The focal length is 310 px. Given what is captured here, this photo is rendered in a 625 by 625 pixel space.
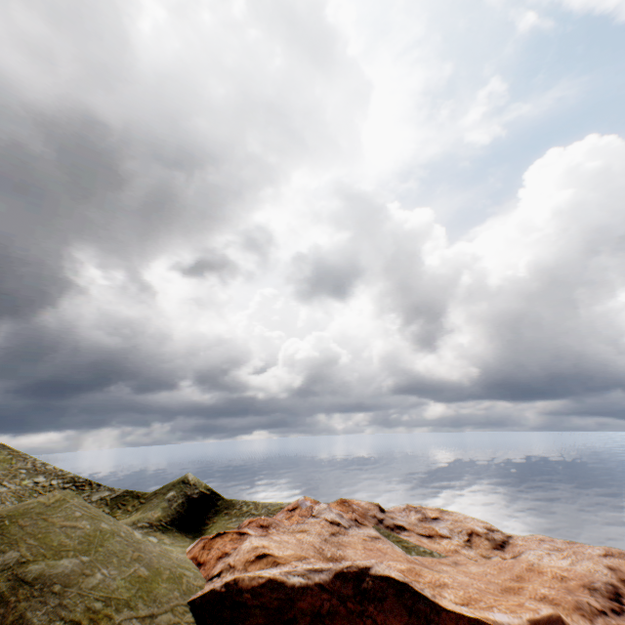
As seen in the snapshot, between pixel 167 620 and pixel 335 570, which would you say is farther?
pixel 335 570

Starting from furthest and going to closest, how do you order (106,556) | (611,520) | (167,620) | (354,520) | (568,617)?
(611,520)
(354,520)
(568,617)
(106,556)
(167,620)

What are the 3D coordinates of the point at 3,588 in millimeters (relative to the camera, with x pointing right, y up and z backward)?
(-12093, -10794, -12227)

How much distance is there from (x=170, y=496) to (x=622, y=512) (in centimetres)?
10456

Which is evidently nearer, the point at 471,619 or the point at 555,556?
the point at 471,619

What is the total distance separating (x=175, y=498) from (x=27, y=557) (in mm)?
22413

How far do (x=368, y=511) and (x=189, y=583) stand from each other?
21.6m

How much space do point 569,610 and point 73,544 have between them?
30629mm

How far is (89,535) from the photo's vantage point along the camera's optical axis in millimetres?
16219

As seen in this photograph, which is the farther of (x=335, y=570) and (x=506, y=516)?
(x=506, y=516)

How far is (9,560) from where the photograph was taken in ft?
43.7

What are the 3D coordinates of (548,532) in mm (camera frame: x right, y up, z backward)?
(49385, -46113, -65438)

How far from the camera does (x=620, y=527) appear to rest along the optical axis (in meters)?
66.9

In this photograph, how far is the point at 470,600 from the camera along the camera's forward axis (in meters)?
18.2

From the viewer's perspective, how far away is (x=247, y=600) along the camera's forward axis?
616 inches

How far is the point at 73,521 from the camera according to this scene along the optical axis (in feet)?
54.3

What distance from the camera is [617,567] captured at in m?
28.3

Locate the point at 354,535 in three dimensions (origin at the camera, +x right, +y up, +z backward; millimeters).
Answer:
(3509, -18867, -26422)

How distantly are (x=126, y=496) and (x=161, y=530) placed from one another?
36.3 ft

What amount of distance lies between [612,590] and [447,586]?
16996mm

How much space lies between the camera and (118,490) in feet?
125

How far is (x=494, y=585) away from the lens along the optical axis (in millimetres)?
23719

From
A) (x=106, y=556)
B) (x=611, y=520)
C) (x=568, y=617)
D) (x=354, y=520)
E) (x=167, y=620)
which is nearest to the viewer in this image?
(x=167, y=620)
